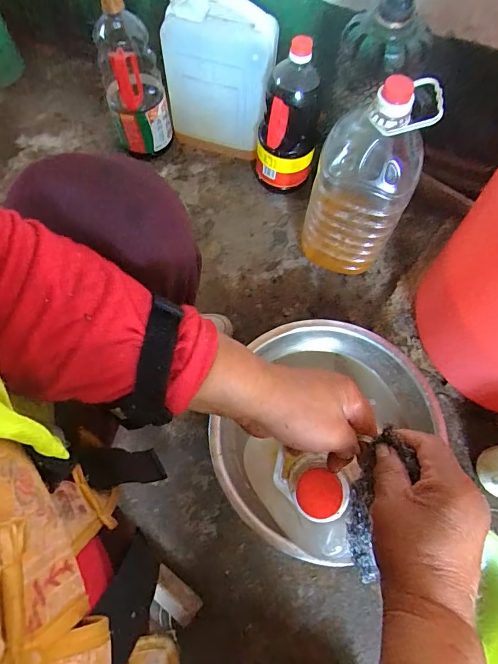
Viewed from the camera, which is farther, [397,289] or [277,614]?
[397,289]

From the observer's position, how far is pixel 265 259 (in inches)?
31.93

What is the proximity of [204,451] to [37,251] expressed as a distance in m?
0.486

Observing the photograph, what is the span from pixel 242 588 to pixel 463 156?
3.034ft

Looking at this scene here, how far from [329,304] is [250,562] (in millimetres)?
451

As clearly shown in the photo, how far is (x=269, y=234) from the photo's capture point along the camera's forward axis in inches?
33.18

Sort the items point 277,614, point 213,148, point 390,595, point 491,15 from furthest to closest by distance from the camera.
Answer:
point 213,148
point 491,15
point 277,614
point 390,595

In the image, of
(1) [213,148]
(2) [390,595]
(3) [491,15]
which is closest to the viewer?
(2) [390,595]

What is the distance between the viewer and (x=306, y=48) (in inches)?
25.34

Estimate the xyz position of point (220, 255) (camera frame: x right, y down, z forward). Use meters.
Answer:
(-0.057, -0.153, 0.819)

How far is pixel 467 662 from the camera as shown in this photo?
206 mm

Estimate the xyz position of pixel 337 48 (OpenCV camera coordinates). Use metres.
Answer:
(0.138, -0.445, 0.639)

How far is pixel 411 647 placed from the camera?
0.210m

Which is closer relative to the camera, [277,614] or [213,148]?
[277,614]

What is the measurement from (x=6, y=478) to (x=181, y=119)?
893 mm

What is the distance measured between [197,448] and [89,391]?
16.87 inches

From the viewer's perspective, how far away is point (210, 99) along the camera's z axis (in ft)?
2.620

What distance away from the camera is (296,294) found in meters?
0.776

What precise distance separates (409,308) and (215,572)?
54.9 cm

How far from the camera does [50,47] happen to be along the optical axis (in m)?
1.084

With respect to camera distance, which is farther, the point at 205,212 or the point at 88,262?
the point at 205,212

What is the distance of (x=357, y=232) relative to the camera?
66.7cm

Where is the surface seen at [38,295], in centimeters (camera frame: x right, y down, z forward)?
(-11.7, -2.0, 22.7)
